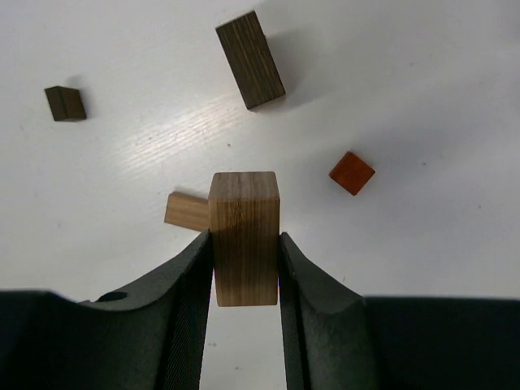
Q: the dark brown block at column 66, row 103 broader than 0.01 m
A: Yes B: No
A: A
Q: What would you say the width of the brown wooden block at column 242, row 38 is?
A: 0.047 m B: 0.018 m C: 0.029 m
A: C
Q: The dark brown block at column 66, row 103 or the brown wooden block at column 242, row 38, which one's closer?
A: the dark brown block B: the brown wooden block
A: B
